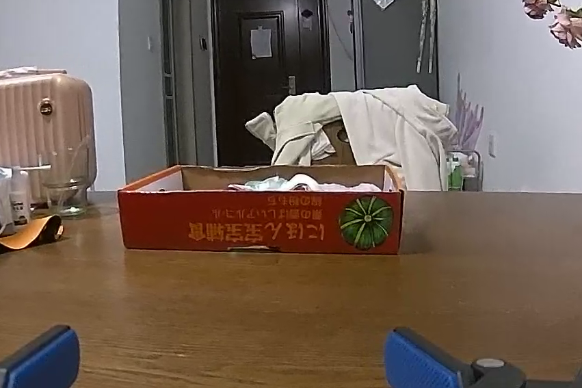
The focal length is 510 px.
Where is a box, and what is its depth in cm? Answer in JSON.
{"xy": [181, 208], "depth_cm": 57.6}
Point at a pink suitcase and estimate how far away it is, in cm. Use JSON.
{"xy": [29, 118], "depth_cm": 83.5}
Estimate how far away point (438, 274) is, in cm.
47.0
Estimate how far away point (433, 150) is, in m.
1.320
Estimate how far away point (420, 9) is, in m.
2.993
